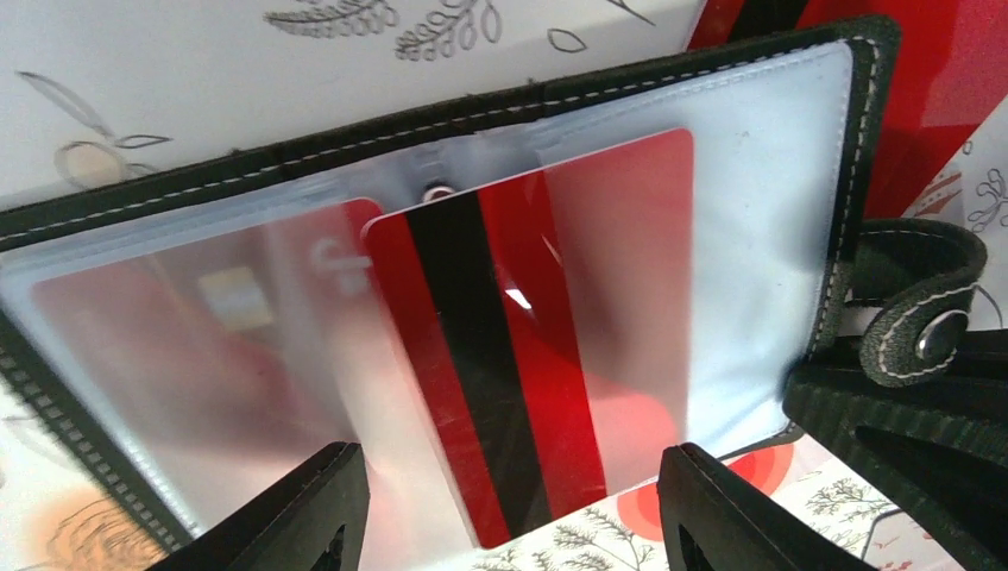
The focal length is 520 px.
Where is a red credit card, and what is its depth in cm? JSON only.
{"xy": [534, 274], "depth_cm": 8.7}
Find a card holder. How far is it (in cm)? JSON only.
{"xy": [205, 356], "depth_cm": 8.5}
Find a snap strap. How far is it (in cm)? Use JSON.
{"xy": [921, 256], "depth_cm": 10.1}
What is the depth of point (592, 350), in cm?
9.9
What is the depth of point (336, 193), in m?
0.077
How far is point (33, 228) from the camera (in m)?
0.073
